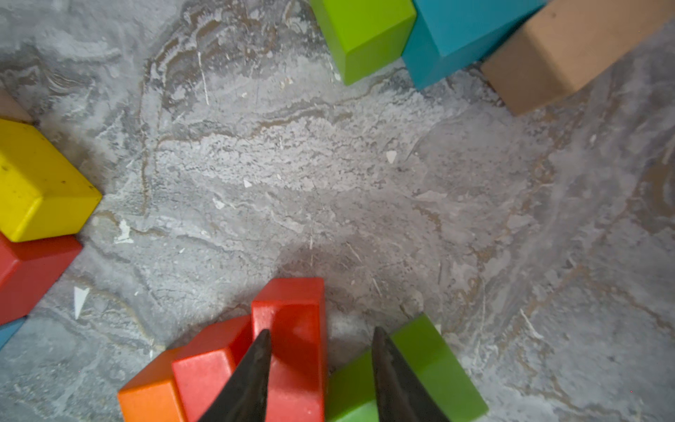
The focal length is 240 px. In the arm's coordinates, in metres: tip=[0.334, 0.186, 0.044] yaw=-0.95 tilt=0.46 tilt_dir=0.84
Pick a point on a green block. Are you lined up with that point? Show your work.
Green block: at (418, 340)
Where the gripper would land: (325, 342)
Error right in the image ≈ 0.041 m
Error up in the image ≈ -0.005 m
Image right, in the arm's axes = (cos(yaw), sin(yaw)) = (cos(-0.95), sin(-0.95)) = (0.582, -0.813)
Image up, in the arm's axes = (-sin(yaw), cos(yaw)) = (0.813, 0.582)
Move = error right · image right + error up · image up = 0.041 · (0.582, -0.813) + (-0.005) · (0.813, 0.582) = (0.020, -0.036) m
Goal = tip + move = (0.334, 0.186) + (0.020, -0.036) = (0.354, 0.150) m
Length of the move = √(0.020² + (-0.036)²) = 0.041 m
Lined up (within 0.02 m)? 0.041 ≥ 0.02, so no
